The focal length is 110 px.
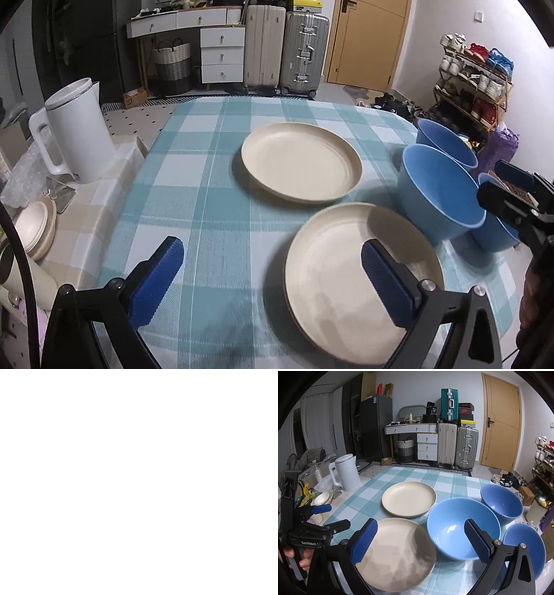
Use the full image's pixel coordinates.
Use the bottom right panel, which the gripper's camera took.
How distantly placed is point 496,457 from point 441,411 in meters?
1.671

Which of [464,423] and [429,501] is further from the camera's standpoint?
[464,423]

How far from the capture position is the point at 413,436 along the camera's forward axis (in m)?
2.140

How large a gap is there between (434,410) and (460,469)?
1207mm

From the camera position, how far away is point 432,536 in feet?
0.650

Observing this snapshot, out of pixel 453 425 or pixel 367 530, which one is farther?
pixel 453 425

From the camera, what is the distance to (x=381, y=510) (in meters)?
0.383

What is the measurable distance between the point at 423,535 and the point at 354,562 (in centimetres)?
24.1

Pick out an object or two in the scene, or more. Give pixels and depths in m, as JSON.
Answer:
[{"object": "white kettle", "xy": [347, 472], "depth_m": 0.588}, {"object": "large bowl", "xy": [450, 529], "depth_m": 0.295}]

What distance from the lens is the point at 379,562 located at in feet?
0.655

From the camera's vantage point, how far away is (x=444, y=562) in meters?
0.219

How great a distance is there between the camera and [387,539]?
266mm

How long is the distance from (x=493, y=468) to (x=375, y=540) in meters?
2.702

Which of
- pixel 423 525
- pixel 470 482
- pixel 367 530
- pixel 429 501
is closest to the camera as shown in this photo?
pixel 367 530

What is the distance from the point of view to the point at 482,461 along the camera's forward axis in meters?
2.191

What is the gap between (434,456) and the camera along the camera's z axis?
6.311ft

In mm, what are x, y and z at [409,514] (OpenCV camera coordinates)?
(-39, 85, 357)

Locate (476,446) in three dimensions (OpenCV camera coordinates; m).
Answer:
(0.977, -0.747, 1.548)
